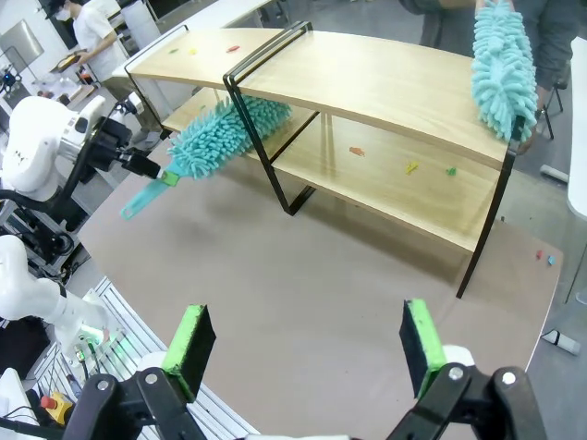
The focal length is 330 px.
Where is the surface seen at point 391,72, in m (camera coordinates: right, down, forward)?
(0.134, -0.202, 0.413)

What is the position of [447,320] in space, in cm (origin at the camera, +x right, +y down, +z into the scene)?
(27.2, 17.6, 52.8)

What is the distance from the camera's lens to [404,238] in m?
0.65

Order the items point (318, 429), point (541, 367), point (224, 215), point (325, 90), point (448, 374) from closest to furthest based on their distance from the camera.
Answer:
point (448, 374), point (325, 90), point (318, 429), point (224, 215), point (541, 367)

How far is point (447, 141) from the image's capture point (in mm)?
320

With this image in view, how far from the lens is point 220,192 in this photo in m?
0.85

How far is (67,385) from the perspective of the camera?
0.76 meters

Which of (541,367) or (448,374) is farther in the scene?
(541,367)

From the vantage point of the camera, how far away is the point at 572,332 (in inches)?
39.63

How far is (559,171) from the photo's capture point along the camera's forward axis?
1.47 m

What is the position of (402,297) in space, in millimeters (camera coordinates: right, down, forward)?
(199, 141, 578)

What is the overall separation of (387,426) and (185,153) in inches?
23.24

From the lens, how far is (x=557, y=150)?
1.55 metres

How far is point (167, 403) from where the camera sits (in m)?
0.08

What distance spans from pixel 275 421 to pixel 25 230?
8.540 feet

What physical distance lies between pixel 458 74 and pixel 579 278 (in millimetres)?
1411

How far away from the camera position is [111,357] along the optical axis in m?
0.80

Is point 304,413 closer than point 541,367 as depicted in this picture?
Yes

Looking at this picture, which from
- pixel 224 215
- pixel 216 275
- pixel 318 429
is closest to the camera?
pixel 318 429

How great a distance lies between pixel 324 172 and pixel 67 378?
957 millimetres

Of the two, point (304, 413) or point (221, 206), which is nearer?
point (304, 413)

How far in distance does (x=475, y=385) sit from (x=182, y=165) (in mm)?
590

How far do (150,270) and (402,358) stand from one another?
1.982 feet
